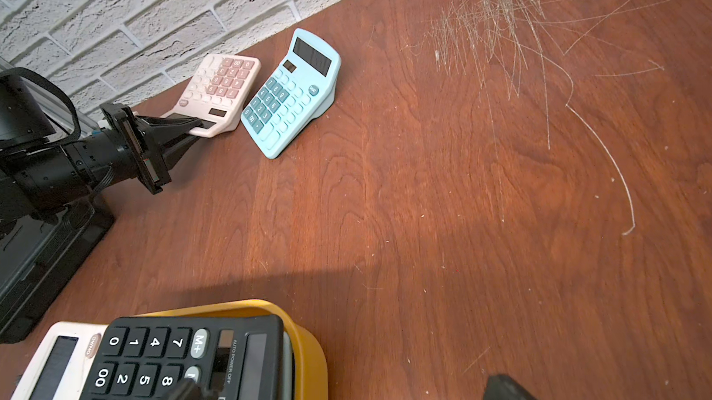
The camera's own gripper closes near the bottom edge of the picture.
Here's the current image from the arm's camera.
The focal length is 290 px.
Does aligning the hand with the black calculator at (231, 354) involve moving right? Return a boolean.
False

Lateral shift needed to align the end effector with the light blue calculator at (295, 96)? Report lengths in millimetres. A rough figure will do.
70 mm to the left

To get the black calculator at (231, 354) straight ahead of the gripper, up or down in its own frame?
Down

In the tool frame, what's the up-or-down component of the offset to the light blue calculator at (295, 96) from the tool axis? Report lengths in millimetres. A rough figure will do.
59 mm up

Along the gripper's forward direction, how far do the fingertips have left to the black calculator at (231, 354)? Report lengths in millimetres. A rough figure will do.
About 70 mm

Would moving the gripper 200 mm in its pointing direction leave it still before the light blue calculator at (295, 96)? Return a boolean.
True

